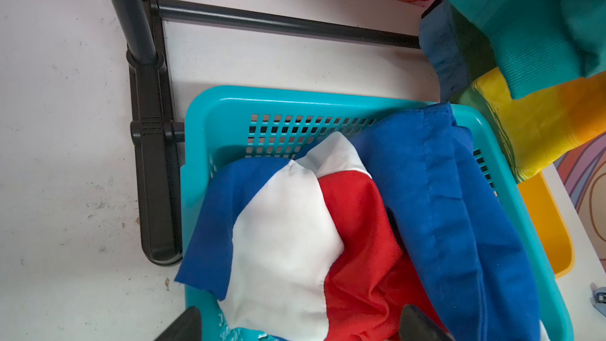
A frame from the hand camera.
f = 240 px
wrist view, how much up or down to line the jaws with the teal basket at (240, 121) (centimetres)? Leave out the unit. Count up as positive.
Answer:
+4.3
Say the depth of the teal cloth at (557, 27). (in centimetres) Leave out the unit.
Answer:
17.7
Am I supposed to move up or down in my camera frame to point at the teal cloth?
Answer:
up
